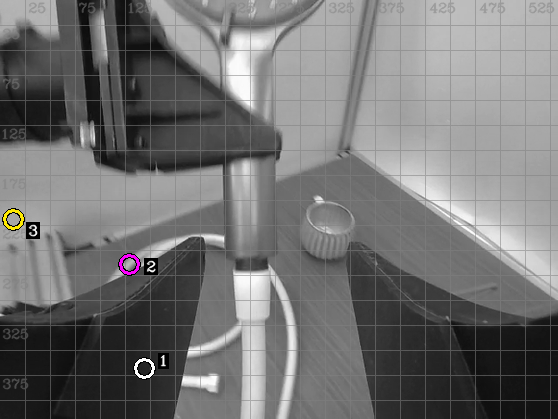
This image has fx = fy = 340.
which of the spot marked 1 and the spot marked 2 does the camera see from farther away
the spot marked 2
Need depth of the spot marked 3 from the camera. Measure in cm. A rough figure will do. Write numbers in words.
sixty centimetres
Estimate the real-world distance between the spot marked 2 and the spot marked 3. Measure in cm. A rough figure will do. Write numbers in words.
twenty-three centimetres
